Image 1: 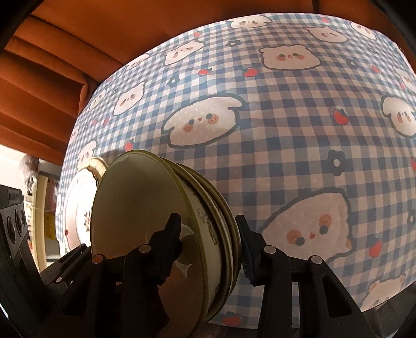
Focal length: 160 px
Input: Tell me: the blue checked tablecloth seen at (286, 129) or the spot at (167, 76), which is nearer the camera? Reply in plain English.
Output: In the comparison between the blue checked tablecloth seen at (286, 129) and the spot at (167, 76), the closer to the camera is the blue checked tablecloth seen at (286, 129).
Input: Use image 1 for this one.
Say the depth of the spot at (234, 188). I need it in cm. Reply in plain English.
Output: The depth of the spot at (234, 188) is 16.9 centimetres.
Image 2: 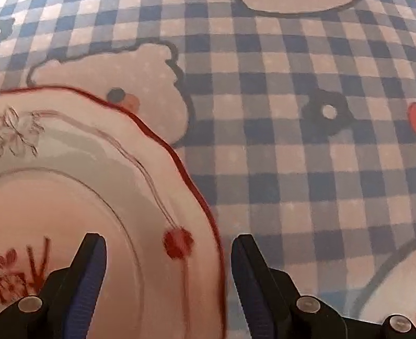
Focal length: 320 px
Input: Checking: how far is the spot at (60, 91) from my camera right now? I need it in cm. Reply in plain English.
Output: In this image, the depth of the spot at (60, 91) is roughly 12.8 centimetres.
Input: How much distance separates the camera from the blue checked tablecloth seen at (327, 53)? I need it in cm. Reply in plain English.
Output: The z-distance from the camera to the blue checked tablecloth seen at (327, 53) is 17.6 centimetres.
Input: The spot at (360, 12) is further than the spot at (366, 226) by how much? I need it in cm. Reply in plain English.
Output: Compared with the spot at (366, 226), the spot at (360, 12) is farther from the lens by 4.6 centimetres.
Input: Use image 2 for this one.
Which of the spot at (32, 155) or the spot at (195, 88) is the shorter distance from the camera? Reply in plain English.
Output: In the comparison between the spot at (32, 155) and the spot at (195, 88), the closer to the camera is the spot at (32, 155).
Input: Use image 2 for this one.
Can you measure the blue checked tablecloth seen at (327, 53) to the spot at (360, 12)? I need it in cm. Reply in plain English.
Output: The distance separating the blue checked tablecloth seen at (327, 53) and the spot at (360, 12) is roughly 5.5 centimetres.
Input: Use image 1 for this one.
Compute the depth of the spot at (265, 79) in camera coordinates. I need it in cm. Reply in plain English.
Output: Relative to the camera, the spot at (265, 79) sits at a depth of 19.3 centimetres.
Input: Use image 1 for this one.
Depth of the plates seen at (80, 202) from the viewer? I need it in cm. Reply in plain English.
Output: The camera is separated from the plates seen at (80, 202) by 23.7 centimetres.
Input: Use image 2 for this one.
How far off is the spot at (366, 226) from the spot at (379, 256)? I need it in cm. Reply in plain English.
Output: Straight-line distance, the spot at (379, 256) to the spot at (366, 226): 1.7 centimetres.
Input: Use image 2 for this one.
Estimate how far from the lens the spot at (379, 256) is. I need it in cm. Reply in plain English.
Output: In camera coordinates, the spot at (379, 256) has a depth of 13.8 centimetres.
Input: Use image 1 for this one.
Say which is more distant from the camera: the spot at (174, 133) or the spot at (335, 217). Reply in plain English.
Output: Of the spot at (174, 133) and the spot at (335, 217), the one farther from the camera is the spot at (174, 133).
